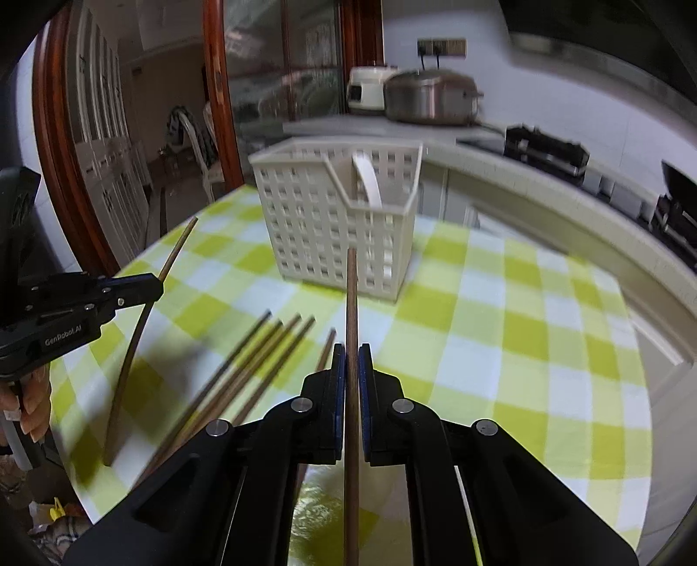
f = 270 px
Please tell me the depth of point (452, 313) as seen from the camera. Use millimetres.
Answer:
264 millimetres
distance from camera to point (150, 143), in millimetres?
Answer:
3390 millimetres
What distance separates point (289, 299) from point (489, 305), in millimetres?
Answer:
220 millimetres
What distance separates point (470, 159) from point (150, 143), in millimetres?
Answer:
5460 millimetres
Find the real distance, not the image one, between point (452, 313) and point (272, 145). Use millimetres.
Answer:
1221 millimetres
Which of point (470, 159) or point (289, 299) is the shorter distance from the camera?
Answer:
point (289, 299)
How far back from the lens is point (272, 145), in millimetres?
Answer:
1131 millimetres
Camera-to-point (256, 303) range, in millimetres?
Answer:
288 millimetres
